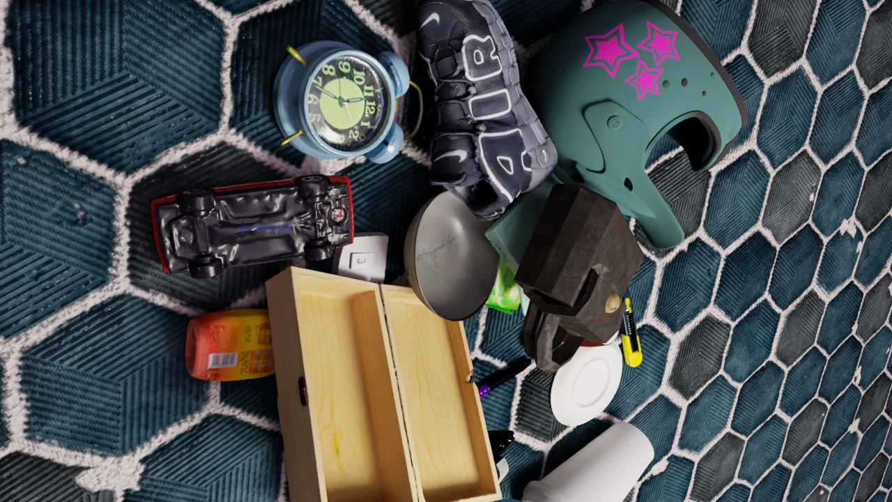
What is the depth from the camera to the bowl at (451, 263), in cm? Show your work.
Opposite edges: (448, 191), (448, 320)
Actual size across the line of sight ~ 15.0 cm
Apparent size = 320 - 191 = 129 px
Focal length ~ 640 px
Depth = focal length * actual size / apparent size = 640 * 15.0 / 129 = 74.4 cm
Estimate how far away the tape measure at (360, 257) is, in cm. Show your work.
Opposite edges: (333, 257), (387, 257)
Actual size across the line of sight ~ 6.0 cm
Apparent size = 387 - 333 = 54 px
Depth = focal length * actual size / apparent size = 640 * 6.0 / 54 = 71.1 cm
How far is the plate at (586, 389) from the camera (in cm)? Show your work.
Opposite edges: (619, 348), (554, 416)
Actual size across the line of sight ~ 15.0 cm
Apparent size = sqrt((619 - 554)**2 + (416 - 348)**2) = 94 px
Depth = focal length * actual size / apparent size = 640 * 15.0 / 94 = 102.1 cm
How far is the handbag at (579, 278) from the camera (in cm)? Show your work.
Opposite edges: (602, 196), (545, 371)
Actual size across the line of sight ~ 22.0 cm
Apparent size = sqrt((602 - 545)**2 + (371 - 196)**2) = 184 px
Depth = focal length * actual size / apparent size = 640 * 22.0 / 184 = 76.5 cm
